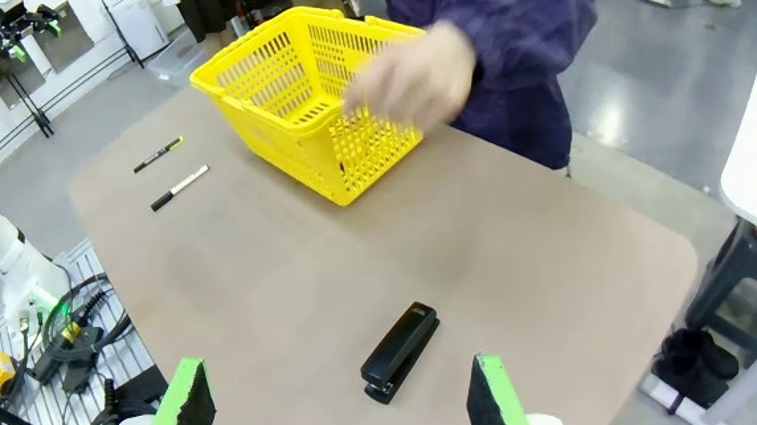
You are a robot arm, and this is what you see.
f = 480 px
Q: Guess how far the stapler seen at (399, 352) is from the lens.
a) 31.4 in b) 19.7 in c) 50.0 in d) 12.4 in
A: b) 19.7 in
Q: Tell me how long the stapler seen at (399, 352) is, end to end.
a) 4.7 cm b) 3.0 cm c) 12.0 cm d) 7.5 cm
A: c) 12.0 cm
